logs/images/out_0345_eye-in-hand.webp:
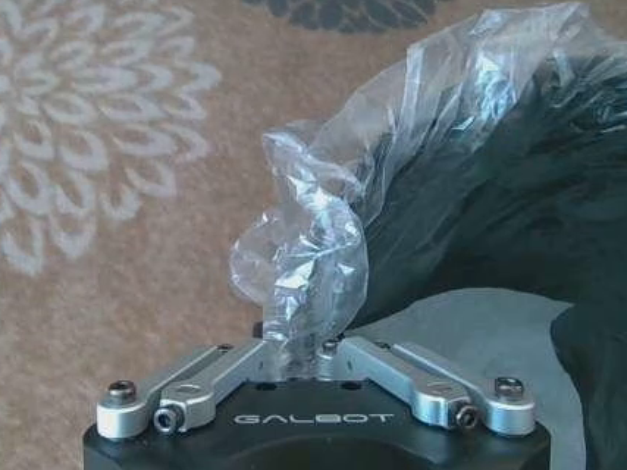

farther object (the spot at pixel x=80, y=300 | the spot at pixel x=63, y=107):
spot at pixel x=63, y=107
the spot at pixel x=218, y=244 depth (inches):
20.3
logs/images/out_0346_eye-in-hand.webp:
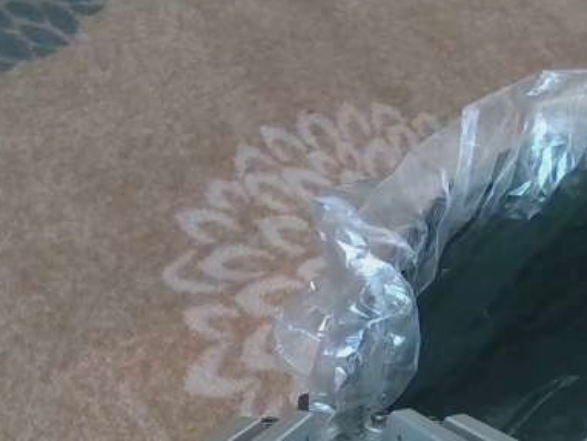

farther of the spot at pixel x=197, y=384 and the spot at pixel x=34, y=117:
spot at pixel x=34, y=117
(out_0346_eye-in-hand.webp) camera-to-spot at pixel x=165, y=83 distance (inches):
25.5
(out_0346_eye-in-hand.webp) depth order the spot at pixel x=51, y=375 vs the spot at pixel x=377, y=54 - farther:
spot at pixel x=377, y=54
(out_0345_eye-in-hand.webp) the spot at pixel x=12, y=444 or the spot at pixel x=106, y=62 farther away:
spot at pixel x=106, y=62
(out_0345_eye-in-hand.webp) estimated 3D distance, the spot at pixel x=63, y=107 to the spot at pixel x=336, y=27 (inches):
13.0
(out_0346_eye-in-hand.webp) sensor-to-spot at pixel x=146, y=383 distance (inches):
18.1
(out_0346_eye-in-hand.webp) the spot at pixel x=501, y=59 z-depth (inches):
29.9
